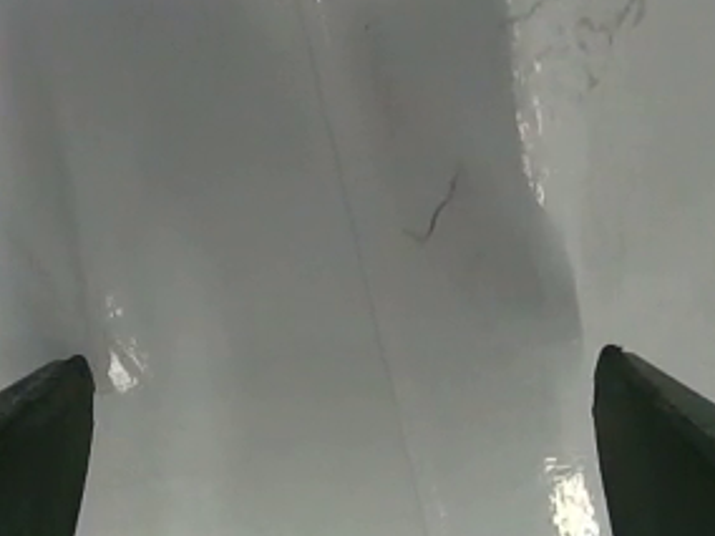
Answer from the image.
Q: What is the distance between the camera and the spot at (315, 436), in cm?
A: 16.2 cm
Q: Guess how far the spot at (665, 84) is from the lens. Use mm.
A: 145 mm
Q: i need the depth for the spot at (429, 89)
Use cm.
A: 14.2 cm
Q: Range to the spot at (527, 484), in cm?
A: 17.0 cm
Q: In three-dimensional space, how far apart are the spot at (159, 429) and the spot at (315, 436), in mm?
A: 25 mm
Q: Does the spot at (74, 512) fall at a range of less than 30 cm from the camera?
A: Yes
